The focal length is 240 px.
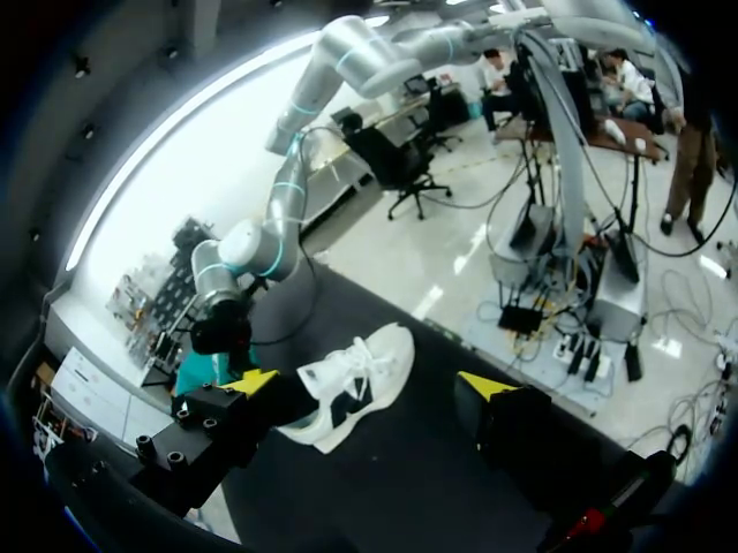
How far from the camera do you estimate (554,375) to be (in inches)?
28.00

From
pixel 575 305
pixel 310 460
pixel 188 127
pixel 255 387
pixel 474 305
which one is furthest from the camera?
pixel 188 127

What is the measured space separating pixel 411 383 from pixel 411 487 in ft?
0.610

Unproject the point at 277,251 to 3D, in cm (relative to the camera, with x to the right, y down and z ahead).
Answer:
(-19.5, -6.6, 48.6)

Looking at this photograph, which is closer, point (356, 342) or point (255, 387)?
point (255, 387)

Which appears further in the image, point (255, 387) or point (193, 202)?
point (193, 202)

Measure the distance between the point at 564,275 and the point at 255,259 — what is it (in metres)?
1.207

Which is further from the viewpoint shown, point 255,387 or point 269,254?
point 269,254

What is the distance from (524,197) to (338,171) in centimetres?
256.8

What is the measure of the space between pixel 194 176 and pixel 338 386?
3.124 metres

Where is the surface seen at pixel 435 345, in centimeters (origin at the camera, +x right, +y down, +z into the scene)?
(11.8, 11.2, 42.0)

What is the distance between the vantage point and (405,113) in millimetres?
2828

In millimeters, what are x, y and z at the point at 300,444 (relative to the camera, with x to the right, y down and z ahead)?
(-144, 335, 411)

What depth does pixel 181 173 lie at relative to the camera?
2075 millimetres

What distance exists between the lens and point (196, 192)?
7.435 feet

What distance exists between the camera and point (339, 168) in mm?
3273

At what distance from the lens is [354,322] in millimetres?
571

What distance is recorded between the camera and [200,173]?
2211mm

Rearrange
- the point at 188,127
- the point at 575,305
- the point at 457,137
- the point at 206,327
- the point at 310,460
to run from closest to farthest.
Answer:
the point at 206,327 → the point at 310,460 → the point at 575,305 → the point at 188,127 → the point at 457,137

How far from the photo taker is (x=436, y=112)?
256.9 centimetres

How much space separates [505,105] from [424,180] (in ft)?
5.291

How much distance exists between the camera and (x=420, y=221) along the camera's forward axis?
2.122 m

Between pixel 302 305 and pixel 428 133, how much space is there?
3084 millimetres
